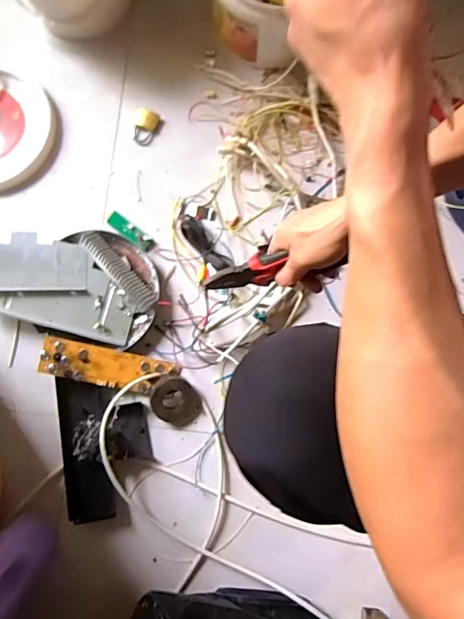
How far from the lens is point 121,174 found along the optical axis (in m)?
0.745

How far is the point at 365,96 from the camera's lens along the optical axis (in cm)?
23.0

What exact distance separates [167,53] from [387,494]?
80.1 cm

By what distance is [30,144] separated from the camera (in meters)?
0.729

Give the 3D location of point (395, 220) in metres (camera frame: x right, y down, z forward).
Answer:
(0.080, -0.046, 0.231)

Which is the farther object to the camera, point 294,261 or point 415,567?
point 294,261

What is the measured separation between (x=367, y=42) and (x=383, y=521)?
9.09 inches

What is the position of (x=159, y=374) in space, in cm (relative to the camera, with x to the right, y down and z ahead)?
(-11.3, 9.3, 69.2)

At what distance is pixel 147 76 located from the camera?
77.6 cm

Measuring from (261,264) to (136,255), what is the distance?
275mm

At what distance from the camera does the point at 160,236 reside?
73.7 cm

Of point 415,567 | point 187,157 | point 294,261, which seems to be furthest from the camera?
point 187,157

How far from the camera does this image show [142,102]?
0.756 metres

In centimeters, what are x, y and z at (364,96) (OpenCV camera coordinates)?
(6.5, -10.8, 23.0)

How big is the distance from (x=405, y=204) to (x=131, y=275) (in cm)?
52.8

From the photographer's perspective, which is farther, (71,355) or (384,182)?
(71,355)

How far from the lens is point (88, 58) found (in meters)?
0.767

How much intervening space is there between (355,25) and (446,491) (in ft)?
0.728

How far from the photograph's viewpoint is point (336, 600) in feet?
2.343

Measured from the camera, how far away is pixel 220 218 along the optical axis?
0.747 m

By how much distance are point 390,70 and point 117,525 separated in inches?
26.63

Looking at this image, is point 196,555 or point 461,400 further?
point 196,555

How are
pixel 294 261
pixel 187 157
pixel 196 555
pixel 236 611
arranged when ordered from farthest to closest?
pixel 187 157
pixel 196 555
pixel 236 611
pixel 294 261
